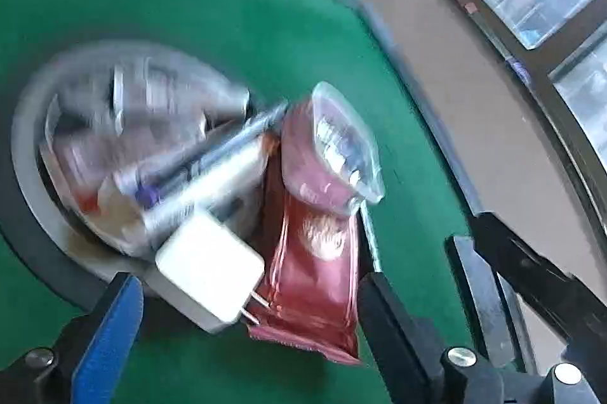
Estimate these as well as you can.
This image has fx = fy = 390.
**To move the white charger plug toward the middle of the image, do I slide it left or right?
1: right 2: left**
1

**Two claims: the jelly cup is to the left of the white charger plug, or the jelly cup is to the right of the white charger plug, from the camera's view. Which direction appears in the false claim: left or right?
1: right 2: left**
2

**If this photo were rotated 90 degrees counterclockwise, would the round metal disc end up above or below the red foil packet located at column 311, row 256?
1: below 2: above**
1

**A guess about which side of the round metal disc the red foil packet located at column 311, row 256 is on turned out correct. Which side was guessed, right or left?
1: right 2: left**
1

